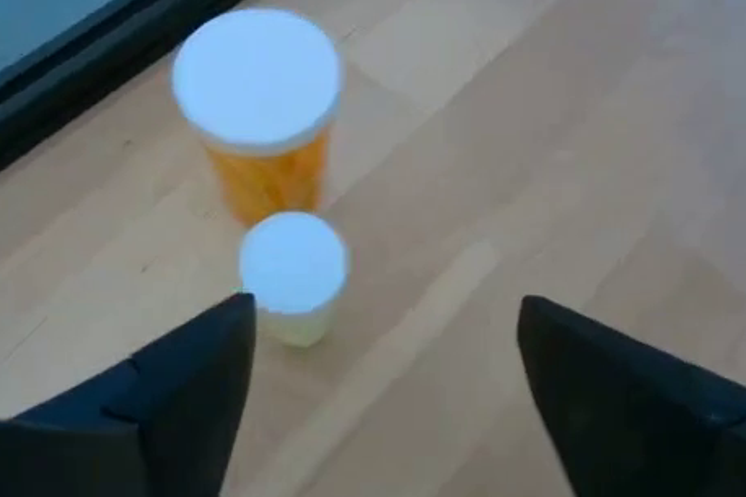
Reaching the large orange medicine bottle @ x=254, y=106 means the fingers travel 3 cm left, 4 cm up and 5 cm forward.
